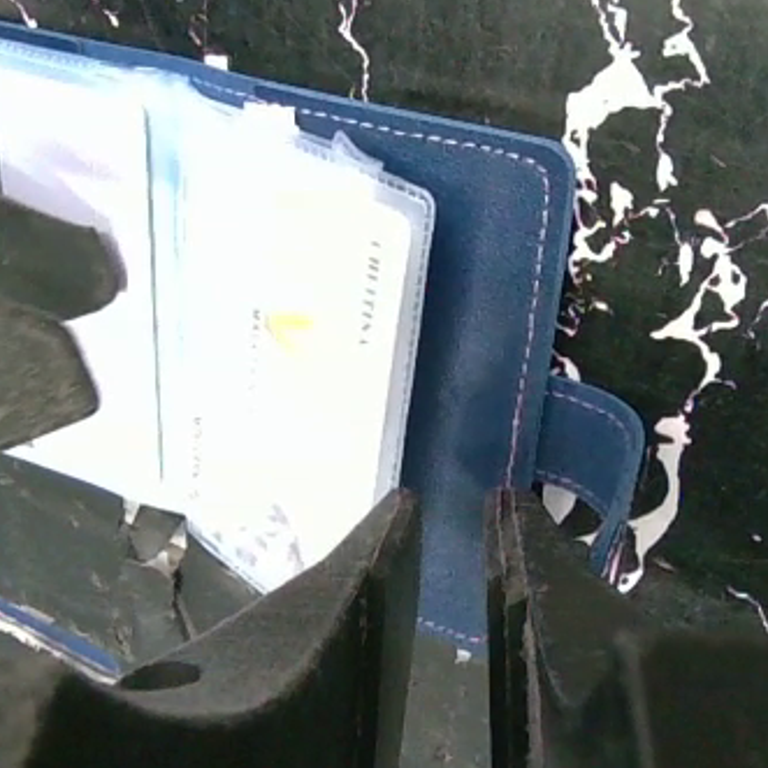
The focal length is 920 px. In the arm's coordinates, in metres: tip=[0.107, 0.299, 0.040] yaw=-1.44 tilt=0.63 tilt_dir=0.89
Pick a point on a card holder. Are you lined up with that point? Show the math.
Card holder: at (495, 423)
Going straight down, the gripper lands at: (512, 445)
Offset right in the image ≈ -0.003 m
Offset up in the image ≈ 0.004 m
Image right, in the arm's axes = (cos(yaw), sin(yaw)) = (cos(-1.44), sin(-1.44)) = (0.130, -0.991)
Image up, in the arm's axes = (-sin(yaw), cos(yaw)) = (0.991, 0.130)
Move = offset right × image right + offset up × image up = -0.003 × (0.130, -0.991) + 0.004 × (0.991, 0.130) = (0.004, 0.003) m
Goal = tip + move = (0.107, 0.299) + (0.004, 0.003) = (0.111, 0.302) m
Distance to move = √(0.004² + 0.003²) = 0.005 m
Lined up (within 0.02 m)? 0.005 < 0.02, so yes
